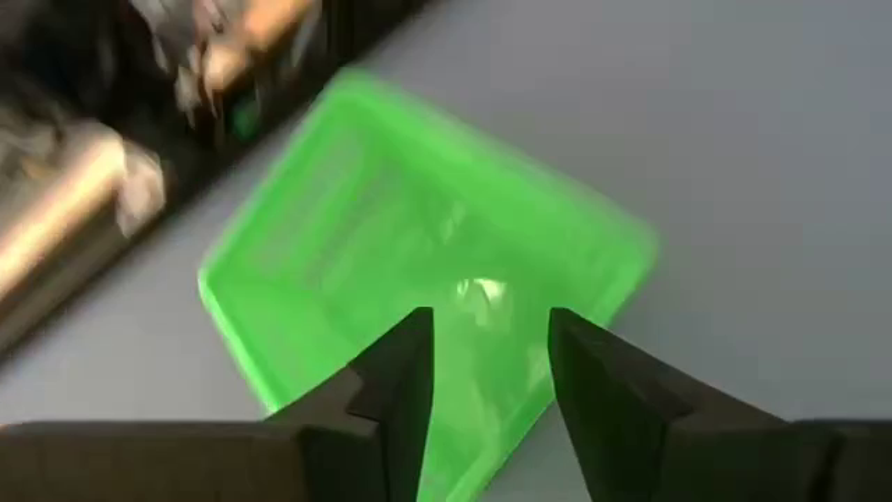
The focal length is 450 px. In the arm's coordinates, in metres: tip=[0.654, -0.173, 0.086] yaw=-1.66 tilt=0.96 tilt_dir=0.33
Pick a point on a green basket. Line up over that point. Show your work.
Green basket: pixel (404, 216)
Where the gripper would land: (573, 387)
Offset right in the image ≈ -0.071 m
Offset up in the image ≈ 0.090 m
Image right, in the arm's axes = (cos(yaw), sin(yaw)) = (cos(-1.66), sin(-1.66)) = (-0.089, -0.996)
Image up, in the arm's axes = (-sin(yaw), cos(yaw)) = (0.996, -0.089)
Move = offset right · image right + offset up · image up = -0.071 · (-0.089, -0.996) + 0.090 · (0.996, -0.089) = (0.096, 0.063) m
Target = tip + move = (0.654, -0.173) + (0.096, 0.063) = (0.750, -0.110) m
Distance to move = √(0.096² + 0.063²) = 0.115 m
Already lined up (within 0.02 m)? 0.115 ≥ 0.02, so no
